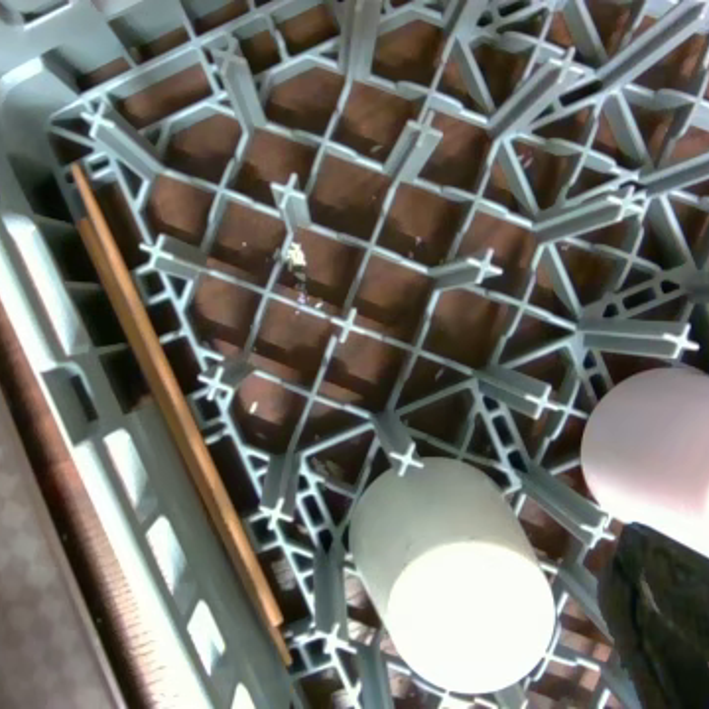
Query: How far from the tips of my gripper is the white cup at (440, 548)?
Result: ~14.2 centimetres
